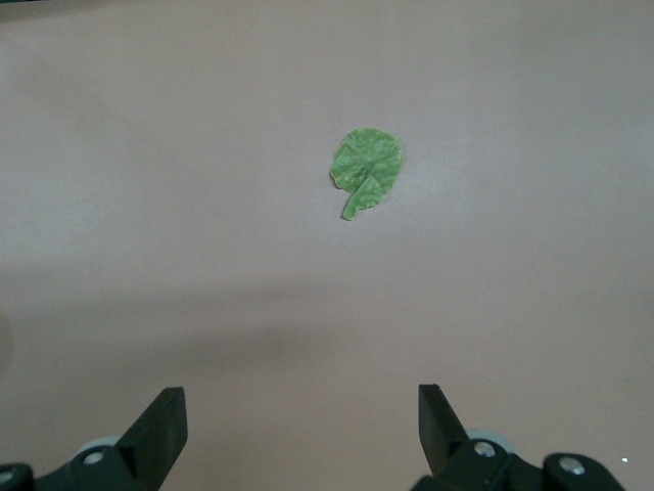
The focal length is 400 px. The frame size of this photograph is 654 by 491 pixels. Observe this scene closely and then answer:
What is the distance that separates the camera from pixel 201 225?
630 mm

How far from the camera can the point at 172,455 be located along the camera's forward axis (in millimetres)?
135

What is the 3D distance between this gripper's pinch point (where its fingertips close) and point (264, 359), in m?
0.502

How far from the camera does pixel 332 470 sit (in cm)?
65.2

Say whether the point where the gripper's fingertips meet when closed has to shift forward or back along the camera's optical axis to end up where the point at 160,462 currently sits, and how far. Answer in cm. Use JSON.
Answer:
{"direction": "back", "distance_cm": 3.6}

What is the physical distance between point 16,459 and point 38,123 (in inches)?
21.74

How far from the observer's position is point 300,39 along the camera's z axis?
2.011ft

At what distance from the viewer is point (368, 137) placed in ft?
2.037

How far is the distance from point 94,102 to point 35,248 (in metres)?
0.252

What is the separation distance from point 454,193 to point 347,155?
0.586 feet

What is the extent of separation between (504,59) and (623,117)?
8.26 inches

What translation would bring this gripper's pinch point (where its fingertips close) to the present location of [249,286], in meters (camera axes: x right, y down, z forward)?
(-0.117, 0.004, 0.471)

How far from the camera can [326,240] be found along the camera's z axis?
630 mm

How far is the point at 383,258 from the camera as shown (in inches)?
24.87

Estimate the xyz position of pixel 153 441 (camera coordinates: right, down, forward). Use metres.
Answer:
(-0.055, 0.061, 0.122)

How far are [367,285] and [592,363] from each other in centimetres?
39.0

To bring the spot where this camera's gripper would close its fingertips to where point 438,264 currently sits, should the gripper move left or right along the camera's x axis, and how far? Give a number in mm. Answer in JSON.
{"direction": "right", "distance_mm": 186}

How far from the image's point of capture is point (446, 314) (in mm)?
636

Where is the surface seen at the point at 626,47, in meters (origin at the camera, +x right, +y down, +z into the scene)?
(0.463, -0.311, 0.611)

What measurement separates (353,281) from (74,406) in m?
0.505

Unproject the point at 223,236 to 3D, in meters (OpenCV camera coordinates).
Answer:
(-0.169, -0.016, 0.631)

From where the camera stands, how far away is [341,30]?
0.612 metres
